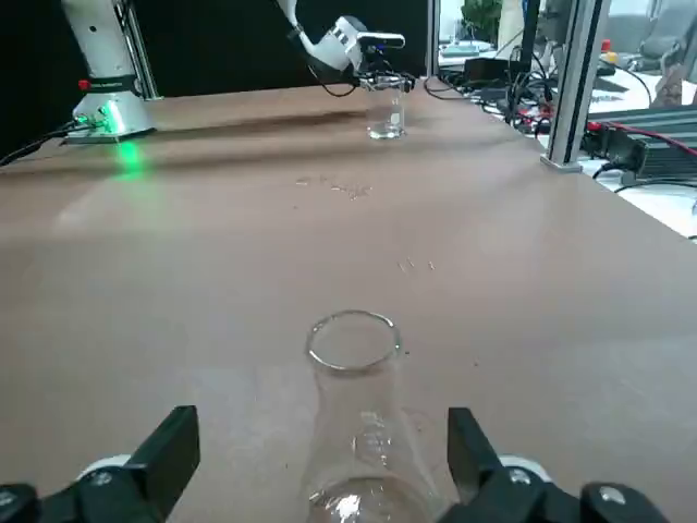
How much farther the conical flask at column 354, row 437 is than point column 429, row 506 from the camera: 4 cm.
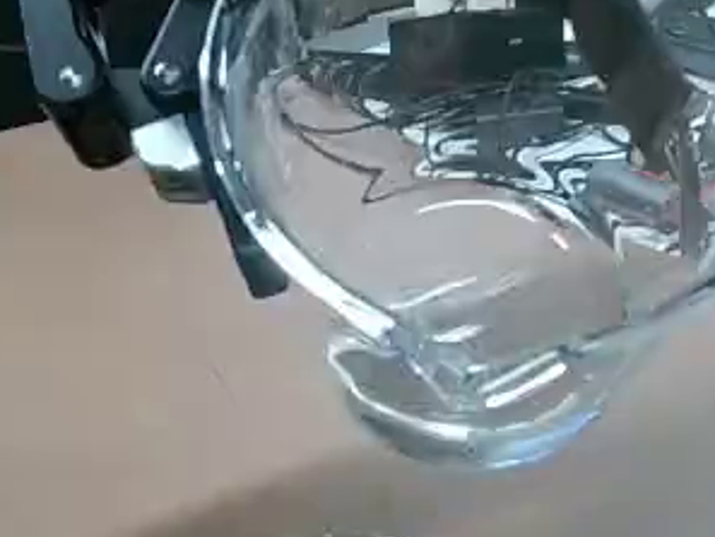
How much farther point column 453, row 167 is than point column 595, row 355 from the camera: 3 cm.
